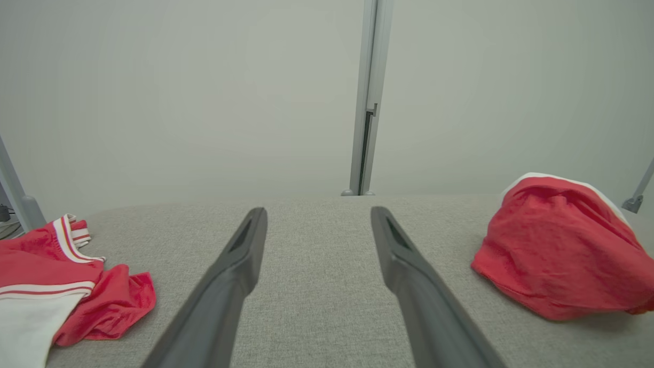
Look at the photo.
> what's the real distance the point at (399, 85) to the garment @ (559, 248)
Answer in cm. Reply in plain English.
58.2 cm
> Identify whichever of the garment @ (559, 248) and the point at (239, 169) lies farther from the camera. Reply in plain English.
The point at (239, 169) is further.
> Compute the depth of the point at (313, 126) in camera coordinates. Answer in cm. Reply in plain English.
Maybe 74.3 cm.
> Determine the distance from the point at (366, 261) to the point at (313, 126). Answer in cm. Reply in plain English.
My estimate is 51.4 cm.
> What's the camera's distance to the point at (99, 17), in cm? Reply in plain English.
It's 57.2 cm away.
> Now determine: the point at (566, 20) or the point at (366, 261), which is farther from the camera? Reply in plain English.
Probably the point at (566, 20).
